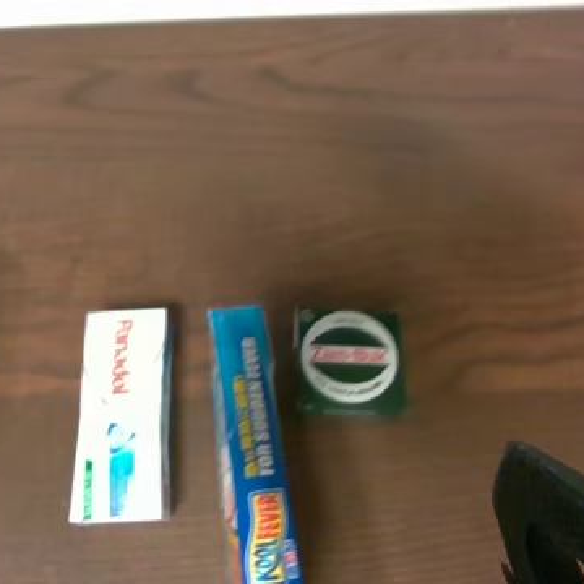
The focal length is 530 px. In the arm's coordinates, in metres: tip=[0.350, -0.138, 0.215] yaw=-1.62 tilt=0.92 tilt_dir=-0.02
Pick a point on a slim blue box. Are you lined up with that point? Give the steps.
Slim blue box: pixel (250, 461)
Spot straight below the gripper: (248, 528)
Gap right in the picture ≈ 0.002 m
Gap up in the picture ≈ 0.025 m
Picture right, in the arm's axes = (cos(yaw), sin(yaw)) = (cos(-1.62), sin(-1.62)) = (-0.049, -0.999)
Picture up, in the arm's axes = (-sin(yaw), cos(yaw)) = (0.999, -0.049)
Move = gap right × picture right + gap up × picture up = 0.002 × (-0.049, -0.999) + 0.025 × (0.999, -0.049) = (0.025, -0.003) m
Goal = tip + move = (0.350, -0.138) + (0.025, -0.003) = (0.375, -0.141) m
Distance to move = √(0.025² + (-0.003)²) = 0.025 m
Lined up (within 0.02 m)? 0.025 ≥ 0.02, so no
